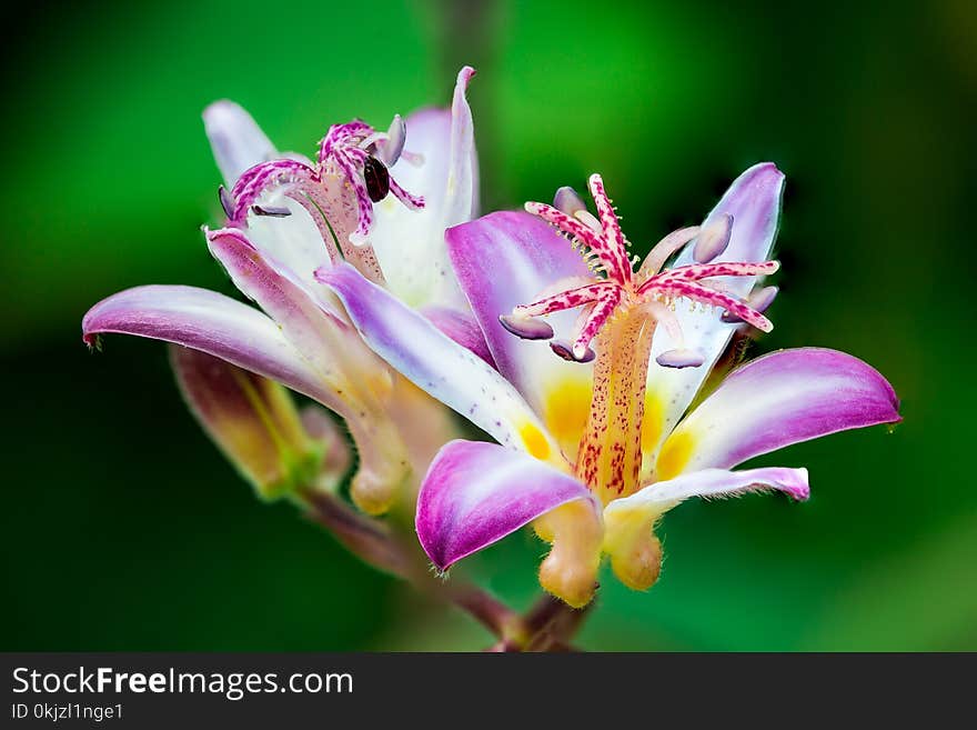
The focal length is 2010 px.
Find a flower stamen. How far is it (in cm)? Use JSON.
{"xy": [333, 158], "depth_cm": 13.4}
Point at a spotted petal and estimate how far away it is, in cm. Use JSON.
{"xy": [707, 325], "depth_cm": 13.3}
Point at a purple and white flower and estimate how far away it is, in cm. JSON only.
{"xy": [607, 381], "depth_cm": 12.7}
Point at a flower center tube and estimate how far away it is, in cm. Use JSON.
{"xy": [617, 407], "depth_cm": 12.7}
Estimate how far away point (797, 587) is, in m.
0.188
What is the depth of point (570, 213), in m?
0.131
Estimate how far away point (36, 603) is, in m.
0.201
